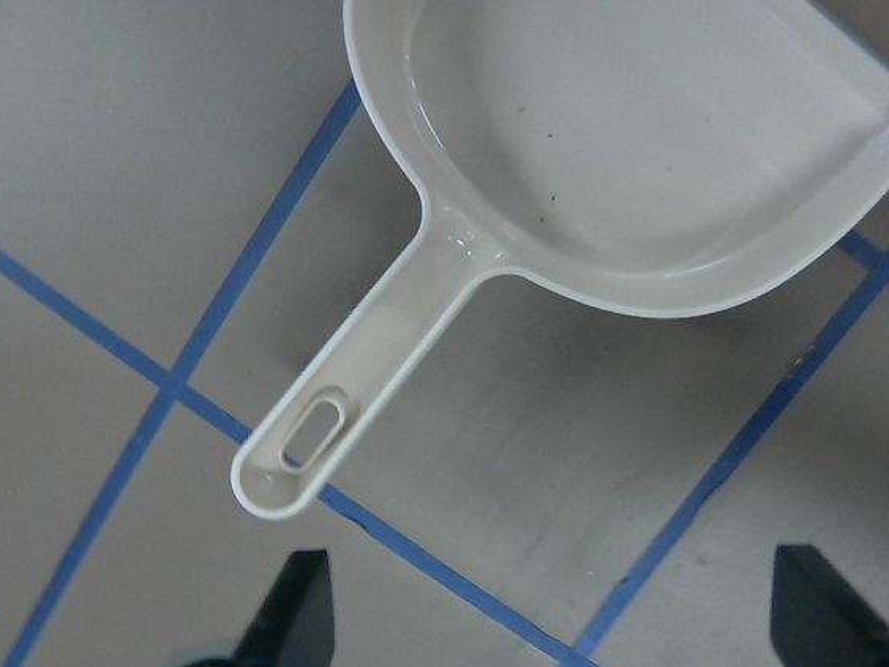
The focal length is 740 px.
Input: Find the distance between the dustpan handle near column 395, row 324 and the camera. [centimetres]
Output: roughly 27.5 cm
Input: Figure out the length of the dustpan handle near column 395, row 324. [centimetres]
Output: roughly 12.7 cm
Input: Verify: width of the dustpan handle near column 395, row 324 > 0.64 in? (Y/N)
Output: Y
